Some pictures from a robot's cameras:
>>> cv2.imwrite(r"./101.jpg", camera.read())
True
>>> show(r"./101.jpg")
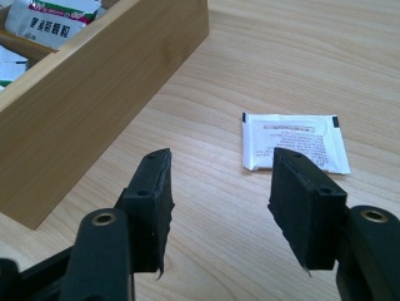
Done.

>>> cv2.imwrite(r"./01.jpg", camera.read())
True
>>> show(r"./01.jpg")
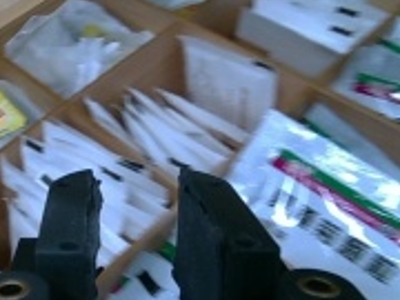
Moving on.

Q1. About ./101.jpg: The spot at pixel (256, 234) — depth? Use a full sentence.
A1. The spot at pixel (256, 234) sits 15.7 cm from the camera.

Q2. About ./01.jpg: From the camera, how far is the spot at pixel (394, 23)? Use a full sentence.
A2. The estimated depth of the spot at pixel (394, 23) from the camera is 22.6 cm.

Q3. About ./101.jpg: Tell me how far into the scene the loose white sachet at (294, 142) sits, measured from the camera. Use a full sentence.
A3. The depth of the loose white sachet at (294, 142) is 18.4 cm.

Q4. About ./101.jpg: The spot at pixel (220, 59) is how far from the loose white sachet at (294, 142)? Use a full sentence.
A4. A straight line from the loose white sachet at (294, 142) to the spot at pixel (220, 59) would be 11.2 cm long.

